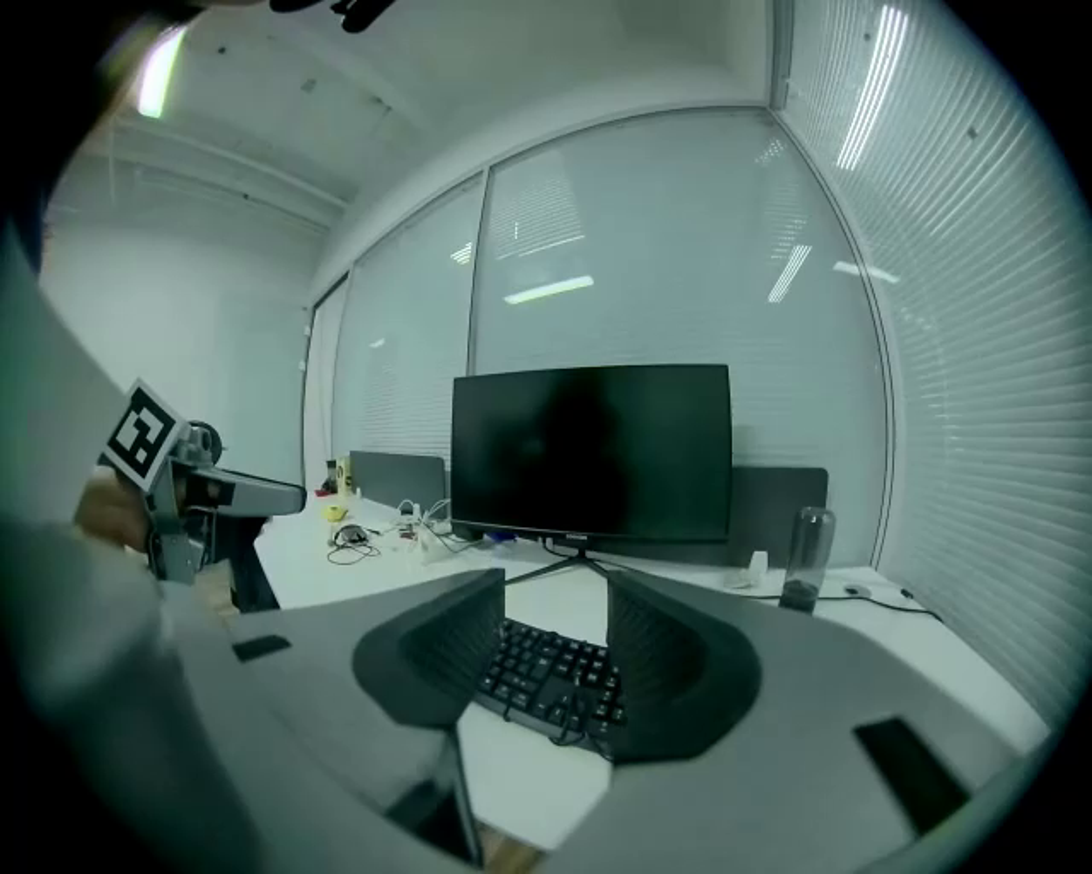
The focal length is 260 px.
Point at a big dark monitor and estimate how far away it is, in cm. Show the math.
Location: (586, 451)
Endpoints: (591, 369), (591, 535)
Apparent size = 535 − 369 = 166 px
True size ≈ 33.7 cm
Depth = focal length × true size / apparent size = 260 × 33.7 / 166 = 52.8 cm
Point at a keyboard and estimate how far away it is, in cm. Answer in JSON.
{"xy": [524, 678], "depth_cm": 24.0}
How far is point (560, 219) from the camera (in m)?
0.72
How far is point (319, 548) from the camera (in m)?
0.58
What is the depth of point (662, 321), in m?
0.60
